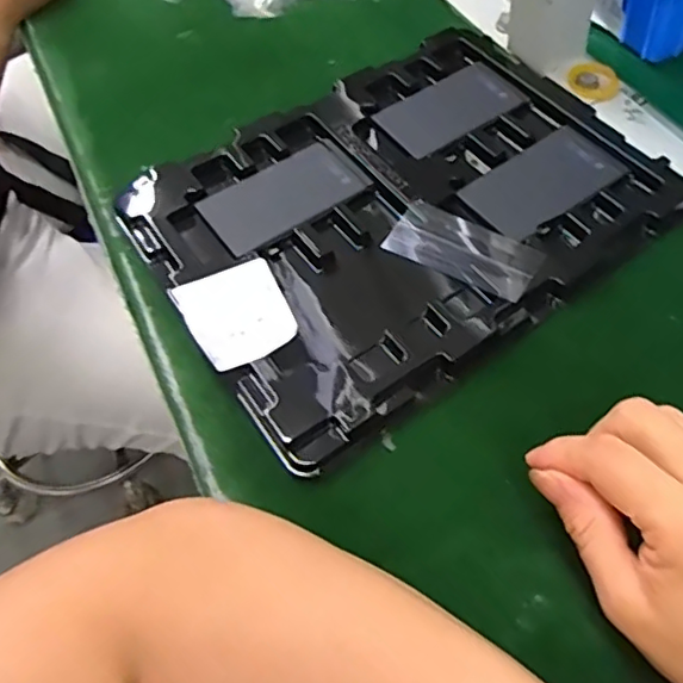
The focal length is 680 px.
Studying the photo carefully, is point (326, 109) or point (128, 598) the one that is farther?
point (326, 109)

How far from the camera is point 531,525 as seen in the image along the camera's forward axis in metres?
0.296

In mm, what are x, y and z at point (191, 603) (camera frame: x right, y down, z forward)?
(-47, 84, 239)

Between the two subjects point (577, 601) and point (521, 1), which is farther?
point (521, 1)

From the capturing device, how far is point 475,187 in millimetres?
397

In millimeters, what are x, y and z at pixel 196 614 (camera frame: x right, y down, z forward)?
(-45, 86, 236)

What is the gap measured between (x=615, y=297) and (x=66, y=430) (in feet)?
1.766

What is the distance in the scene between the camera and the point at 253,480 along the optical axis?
32.2 centimetres

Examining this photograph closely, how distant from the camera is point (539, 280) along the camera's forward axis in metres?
0.352

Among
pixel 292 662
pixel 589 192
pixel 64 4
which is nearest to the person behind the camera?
pixel 292 662

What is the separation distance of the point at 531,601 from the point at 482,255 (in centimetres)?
17.5

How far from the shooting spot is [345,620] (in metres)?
0.242

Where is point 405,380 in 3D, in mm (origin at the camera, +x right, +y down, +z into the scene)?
(32, 18, 331)

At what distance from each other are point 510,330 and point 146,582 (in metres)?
0.201

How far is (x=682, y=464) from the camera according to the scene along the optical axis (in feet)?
0.790

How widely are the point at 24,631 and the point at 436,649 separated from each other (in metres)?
0.129

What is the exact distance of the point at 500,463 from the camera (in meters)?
0.312

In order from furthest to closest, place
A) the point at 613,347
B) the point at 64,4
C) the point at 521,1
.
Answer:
the point at 64,4 > the point at 521,1 > the point at 613,347

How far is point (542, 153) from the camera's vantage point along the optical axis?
0.405 m

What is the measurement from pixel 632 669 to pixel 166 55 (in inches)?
18.41

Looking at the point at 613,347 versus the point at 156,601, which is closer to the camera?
the point at 156,601

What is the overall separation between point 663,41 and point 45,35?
463 millimetres

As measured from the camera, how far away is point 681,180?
1.247ft
